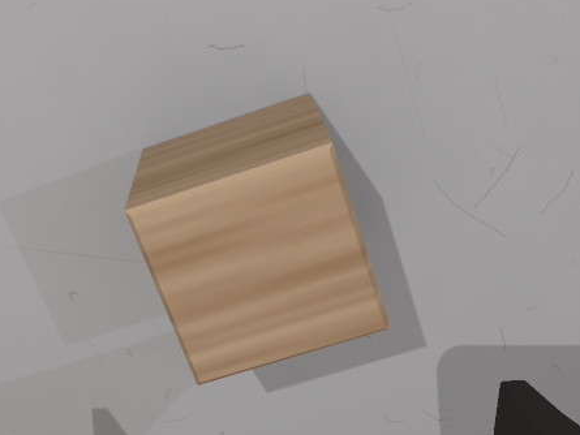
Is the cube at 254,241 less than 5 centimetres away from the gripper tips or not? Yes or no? yes
